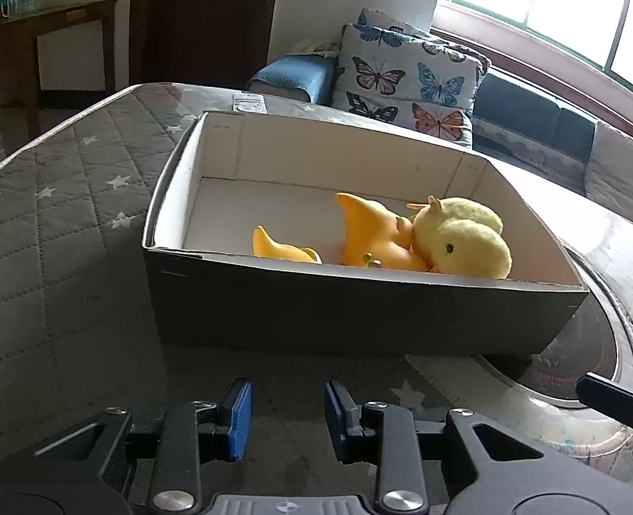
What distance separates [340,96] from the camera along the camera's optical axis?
1456 mm

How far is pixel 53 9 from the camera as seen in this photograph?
4.336 feet

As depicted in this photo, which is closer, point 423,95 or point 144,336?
point 144,336

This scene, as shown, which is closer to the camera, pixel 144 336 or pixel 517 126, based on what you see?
pixel 144 336

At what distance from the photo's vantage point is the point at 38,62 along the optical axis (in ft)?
6.107

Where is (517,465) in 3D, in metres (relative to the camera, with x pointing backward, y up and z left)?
(-0.063, -0.040, -0.041)

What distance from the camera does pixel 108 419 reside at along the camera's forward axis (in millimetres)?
80

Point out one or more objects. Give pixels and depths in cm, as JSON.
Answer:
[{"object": "yellow plush chick", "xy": [466, 244], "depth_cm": 20.8}, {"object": "dark cardboard box", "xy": [365, 313], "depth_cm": 19.3}, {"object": "quilted star-patterned table", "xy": [22, 260], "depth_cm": 23.0}]

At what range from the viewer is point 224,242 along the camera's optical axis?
274 millimetres

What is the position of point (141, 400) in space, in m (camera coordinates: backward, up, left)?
(-0.176, -0.072, 0.088)

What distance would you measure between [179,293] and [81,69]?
2.494 meters

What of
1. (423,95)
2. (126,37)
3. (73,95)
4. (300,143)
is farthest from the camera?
(73,95)

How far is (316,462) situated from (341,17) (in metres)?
1.906

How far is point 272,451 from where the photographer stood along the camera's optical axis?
0.170 meters

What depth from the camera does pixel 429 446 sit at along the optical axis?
3.59 inches

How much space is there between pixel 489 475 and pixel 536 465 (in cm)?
1.1

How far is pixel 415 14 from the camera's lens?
155.7cm

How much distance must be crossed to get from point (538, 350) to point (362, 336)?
14.8cm
